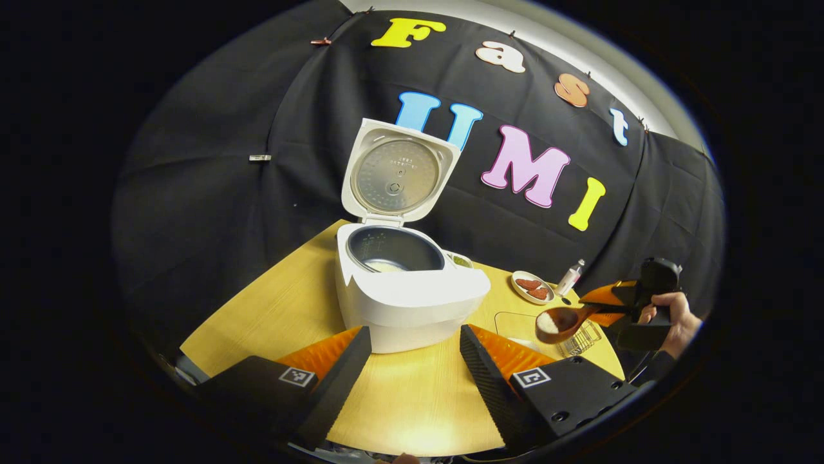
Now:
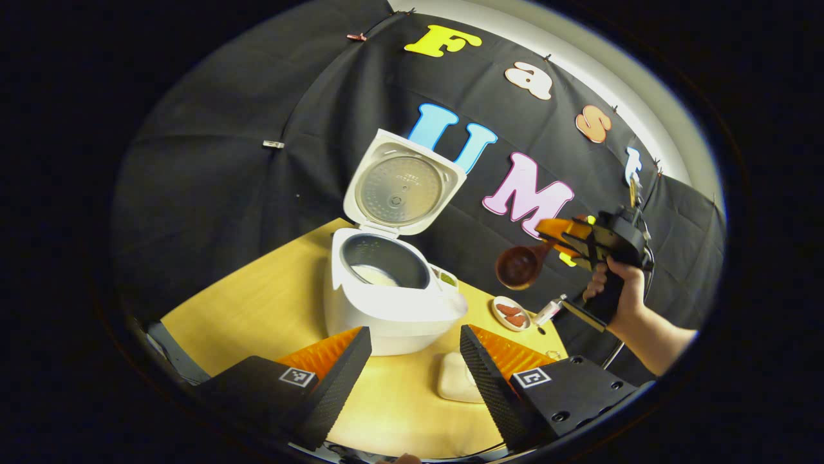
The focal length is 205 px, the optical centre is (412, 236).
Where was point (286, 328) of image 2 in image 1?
[306, 335]
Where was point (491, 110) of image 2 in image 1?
[471, 89]
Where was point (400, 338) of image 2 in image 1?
[424, 326]
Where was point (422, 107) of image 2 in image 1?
[402, 96]
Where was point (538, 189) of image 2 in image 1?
[534, 158]
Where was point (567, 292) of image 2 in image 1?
[584, 257]
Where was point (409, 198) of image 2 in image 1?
[407, 183]
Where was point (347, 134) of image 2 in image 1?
[332, 135]
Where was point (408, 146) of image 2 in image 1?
[396, 130]
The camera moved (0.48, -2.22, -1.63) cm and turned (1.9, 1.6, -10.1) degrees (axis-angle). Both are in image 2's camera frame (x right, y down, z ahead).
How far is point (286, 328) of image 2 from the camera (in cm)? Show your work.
Match in image 1: (306, 335)
Lens distortion: too large to triangulate
Depth by eye ≈ 30.5 cm
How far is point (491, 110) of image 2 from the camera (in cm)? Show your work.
Match in image 1: (471, 89)
Lens distortion: too large to triangulate
Depth by eye ≈ 63.0 cm
